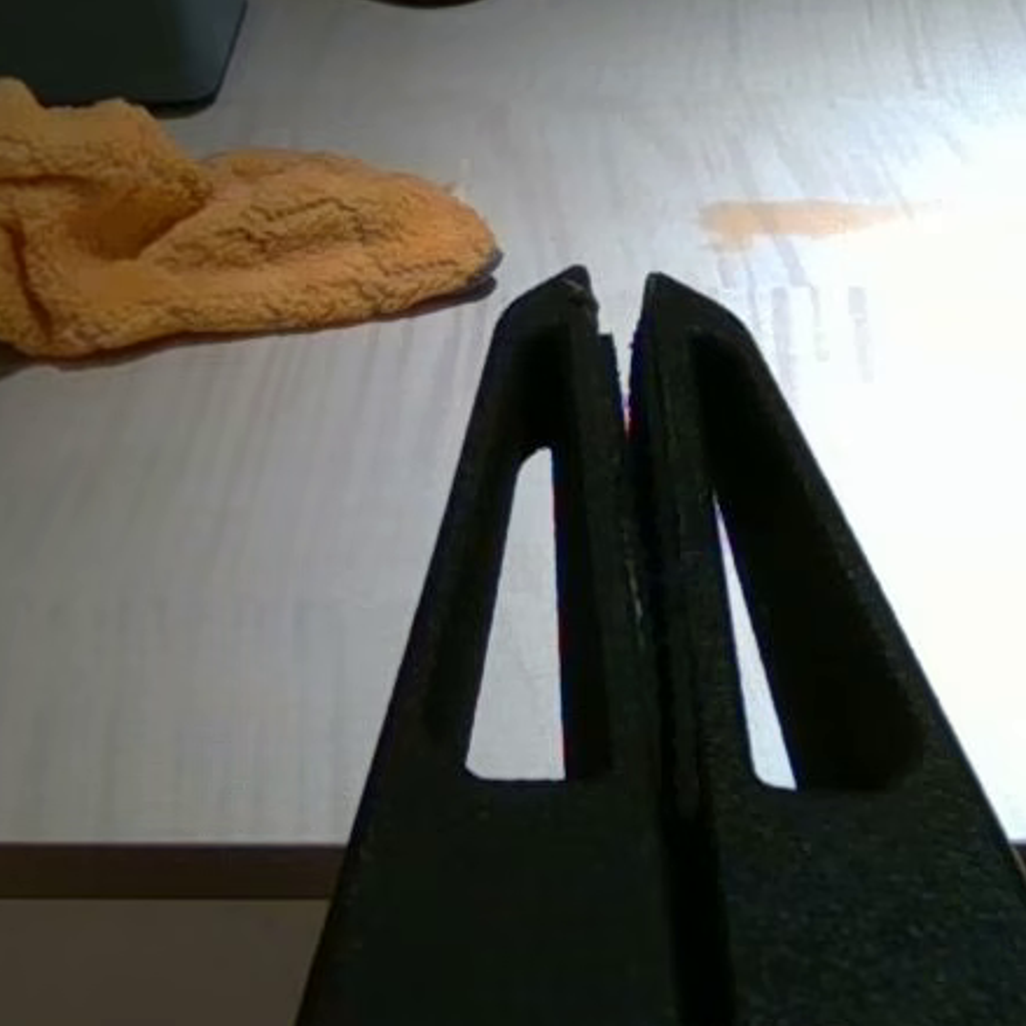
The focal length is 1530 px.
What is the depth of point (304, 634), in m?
0.37
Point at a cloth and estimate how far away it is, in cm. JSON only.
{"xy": [1, 216], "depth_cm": 43.8}
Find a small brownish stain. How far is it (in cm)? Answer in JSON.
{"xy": [739, 220], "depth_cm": 50.5}
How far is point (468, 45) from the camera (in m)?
0.61
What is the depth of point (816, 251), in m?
0.49
